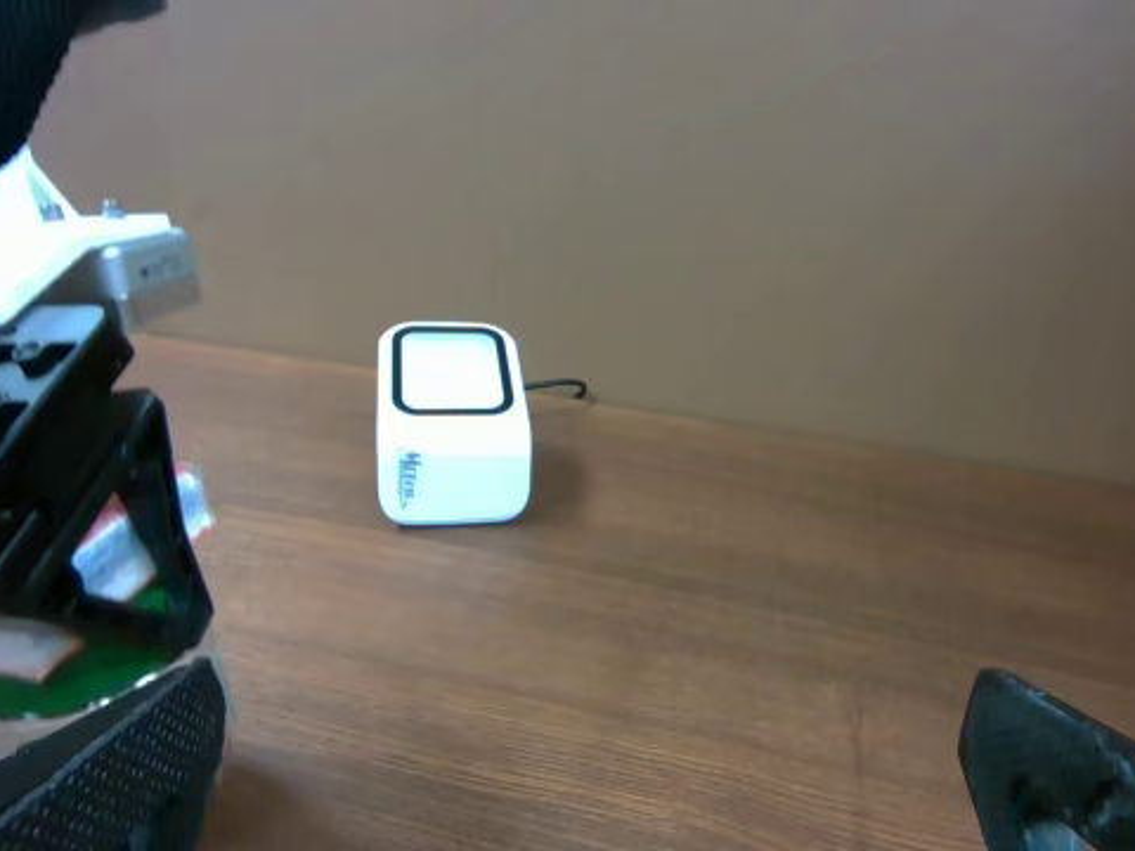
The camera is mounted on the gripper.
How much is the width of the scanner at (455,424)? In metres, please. 0.089 m
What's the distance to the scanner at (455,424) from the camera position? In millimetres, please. 447 mm
